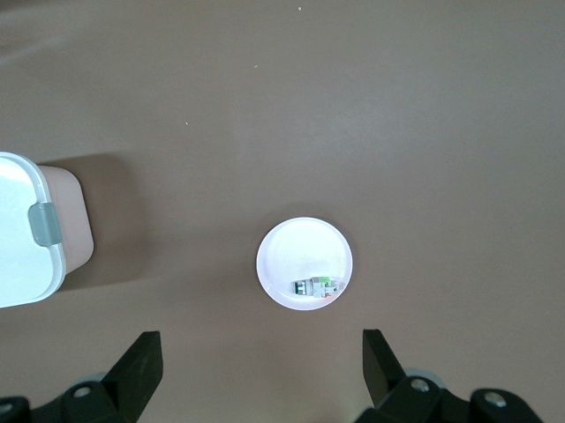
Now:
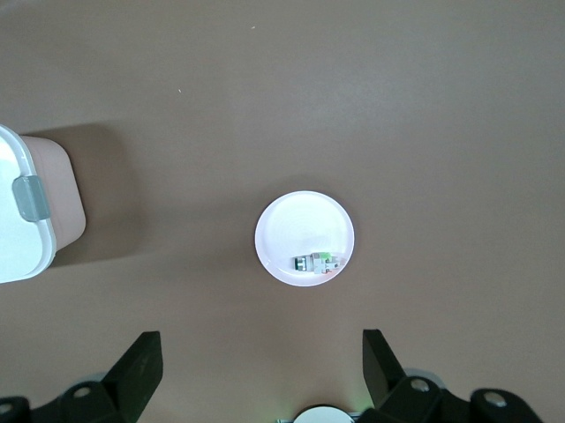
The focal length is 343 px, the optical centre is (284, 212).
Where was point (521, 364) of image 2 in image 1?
[522, 390]
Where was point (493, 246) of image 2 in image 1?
[487, 270]
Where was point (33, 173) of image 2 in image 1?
[48, 200]
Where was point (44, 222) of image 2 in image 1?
[56, 247]
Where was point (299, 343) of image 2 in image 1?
[300, 367]
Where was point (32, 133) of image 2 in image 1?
[47, 163]
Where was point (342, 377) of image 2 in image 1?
[343, 403]
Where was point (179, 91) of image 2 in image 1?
[186, 123]
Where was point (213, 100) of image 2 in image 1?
[217, 132]
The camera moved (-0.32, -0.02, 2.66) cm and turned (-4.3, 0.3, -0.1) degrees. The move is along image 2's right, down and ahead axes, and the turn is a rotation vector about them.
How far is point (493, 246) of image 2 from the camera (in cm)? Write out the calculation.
Same point in image 1: (487, 270)
Lens distortion: small
Without the rotation = (487, 270) rotated by (4.3, -0.3, 0.1) degrees = (483, 244)
Disparity in x = 483 − 493 = -10 px
Pixels from centre = 483 − 284 = 199 px
Depth = (focal length × move right − pixels from centre × move ahead) / disparity = (343 × (-0.32) − 199 × 2.66) / (-10) = (-109.76 − 529.34) / (-10) = -639.1 / (-10) = 63.9 cm
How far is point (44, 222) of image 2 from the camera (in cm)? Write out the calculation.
Same point in image 1: (56, 247)
Lens distortion: small
Without the rotation = (56, 247) rotated by (4.3, -0.3, 0.1) degrees = (54, 221)
Disparity in x = 54 − 44 = 10 px
Pixels from centre = 54 − 284 = -230 px
Depth = (focal length × move right − pixels from centre × move ahead) / disparity = (343 × (-0.32) − (-230) × 2.66) / 10 = (-109.76 − (-611.8)) / 10 = 502.04 / 10 = 50.2 cm
